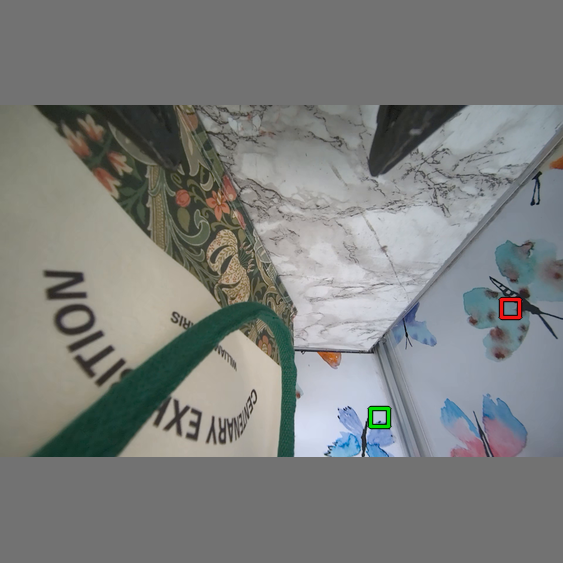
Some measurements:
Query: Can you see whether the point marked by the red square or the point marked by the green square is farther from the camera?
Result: The point marked by the green square.
